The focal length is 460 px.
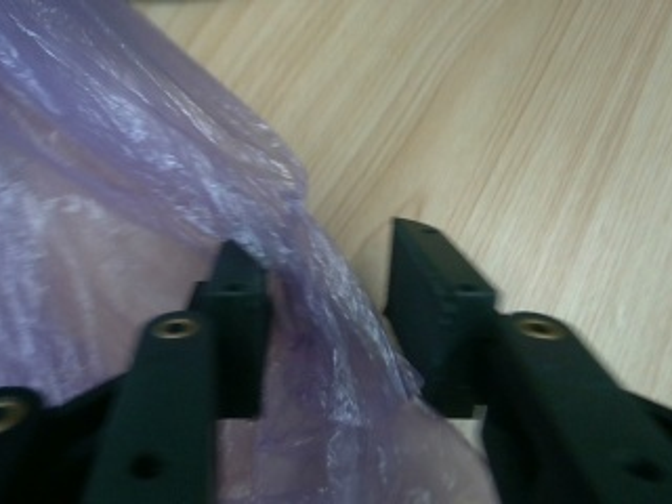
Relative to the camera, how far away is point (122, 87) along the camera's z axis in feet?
0.409

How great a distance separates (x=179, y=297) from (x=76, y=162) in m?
0.049

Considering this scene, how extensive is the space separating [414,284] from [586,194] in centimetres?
7.4

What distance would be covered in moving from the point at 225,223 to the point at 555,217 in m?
0.088

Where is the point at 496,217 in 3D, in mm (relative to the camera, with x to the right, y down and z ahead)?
(43, -9, 128)

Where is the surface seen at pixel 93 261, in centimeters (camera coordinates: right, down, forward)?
(-5.5, 0.2, 9.8)

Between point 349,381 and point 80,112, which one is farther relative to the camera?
point 80,112

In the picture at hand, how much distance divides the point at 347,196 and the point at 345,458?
6.9 centimetres

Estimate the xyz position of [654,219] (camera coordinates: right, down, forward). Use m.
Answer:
(0.084, -0.009, 0.129)

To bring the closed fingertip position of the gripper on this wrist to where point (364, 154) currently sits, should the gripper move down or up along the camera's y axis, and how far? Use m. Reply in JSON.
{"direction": "up", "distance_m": 0.036}

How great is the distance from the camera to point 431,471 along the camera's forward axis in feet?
0.282

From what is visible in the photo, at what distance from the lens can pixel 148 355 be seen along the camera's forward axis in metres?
0.064

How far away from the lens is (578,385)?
2.49 inches

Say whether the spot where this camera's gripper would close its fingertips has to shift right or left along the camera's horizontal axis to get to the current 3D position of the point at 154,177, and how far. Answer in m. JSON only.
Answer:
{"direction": "left", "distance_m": 0.044}

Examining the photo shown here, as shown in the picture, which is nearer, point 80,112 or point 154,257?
point 154,257

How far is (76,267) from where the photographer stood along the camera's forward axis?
9.8 centimetres

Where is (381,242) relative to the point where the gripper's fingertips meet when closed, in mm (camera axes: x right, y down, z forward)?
(13, -10, 9)

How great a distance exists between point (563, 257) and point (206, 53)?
12.3cm

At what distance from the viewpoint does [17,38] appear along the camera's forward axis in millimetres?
128

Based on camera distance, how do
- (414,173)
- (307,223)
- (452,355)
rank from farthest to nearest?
(414,173) > (307,223) > (452,355)

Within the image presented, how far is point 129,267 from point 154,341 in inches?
1.48

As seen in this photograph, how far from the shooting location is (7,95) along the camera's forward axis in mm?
124

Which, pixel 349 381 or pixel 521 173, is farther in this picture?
pixel 521 173

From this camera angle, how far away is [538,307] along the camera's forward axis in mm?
118

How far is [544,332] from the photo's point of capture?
76 mm

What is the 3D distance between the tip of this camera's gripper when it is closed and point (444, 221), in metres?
0.036

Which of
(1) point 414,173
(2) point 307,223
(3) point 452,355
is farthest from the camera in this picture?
(1) point 414,173
